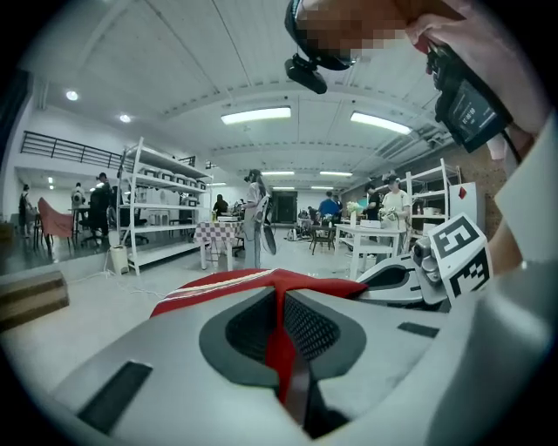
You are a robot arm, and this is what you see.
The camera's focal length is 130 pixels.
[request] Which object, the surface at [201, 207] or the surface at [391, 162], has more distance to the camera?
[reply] The surface at [391, 162].
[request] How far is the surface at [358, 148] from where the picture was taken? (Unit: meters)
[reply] 3.14m.
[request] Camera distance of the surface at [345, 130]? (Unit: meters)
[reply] 2.50m.
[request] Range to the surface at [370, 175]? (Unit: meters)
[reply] 4.37m.
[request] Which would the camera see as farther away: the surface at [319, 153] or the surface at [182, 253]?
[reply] The surface at [319, 153].
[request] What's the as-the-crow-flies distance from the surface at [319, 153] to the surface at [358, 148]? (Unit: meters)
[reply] 1.17m.
